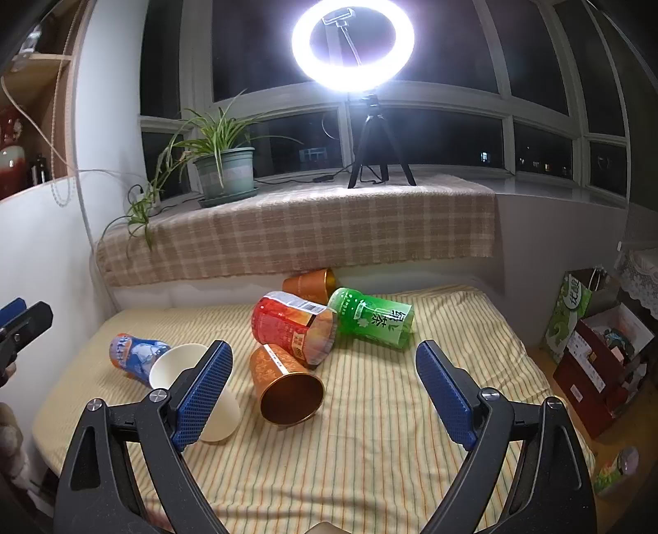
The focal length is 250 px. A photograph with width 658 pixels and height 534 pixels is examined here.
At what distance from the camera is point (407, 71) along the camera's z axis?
86.6 centimetres

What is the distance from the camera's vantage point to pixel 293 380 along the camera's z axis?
0.894 ft

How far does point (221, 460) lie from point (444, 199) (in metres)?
0.49

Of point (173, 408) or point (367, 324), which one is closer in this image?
point (173, 408)

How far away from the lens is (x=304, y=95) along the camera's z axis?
0.91 meters

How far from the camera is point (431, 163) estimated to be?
41.84 inches

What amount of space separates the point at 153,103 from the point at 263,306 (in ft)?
3.38

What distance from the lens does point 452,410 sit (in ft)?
0.23

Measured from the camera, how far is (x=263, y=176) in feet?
3.77

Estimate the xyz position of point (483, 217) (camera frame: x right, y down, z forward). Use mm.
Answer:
(294, -104, 395)

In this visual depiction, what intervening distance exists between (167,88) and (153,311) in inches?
40.48

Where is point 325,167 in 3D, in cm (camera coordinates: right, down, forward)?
(0.3, -50.1, 112.0)

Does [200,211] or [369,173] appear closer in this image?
[200,211]

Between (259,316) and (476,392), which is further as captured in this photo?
(259,316)

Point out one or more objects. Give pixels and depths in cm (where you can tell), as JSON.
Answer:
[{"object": "orange metallic cup", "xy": [286, 388], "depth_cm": 27.2}, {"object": "red bottle", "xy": [292, 325], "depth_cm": 30.0}, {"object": "green tea bottle", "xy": [370, 318], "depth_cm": 32.9}, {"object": "cream cup", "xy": [181, 364]}]

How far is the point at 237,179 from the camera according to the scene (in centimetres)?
50.3

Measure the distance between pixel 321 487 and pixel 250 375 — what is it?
18.4cm

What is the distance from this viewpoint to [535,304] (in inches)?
19.05
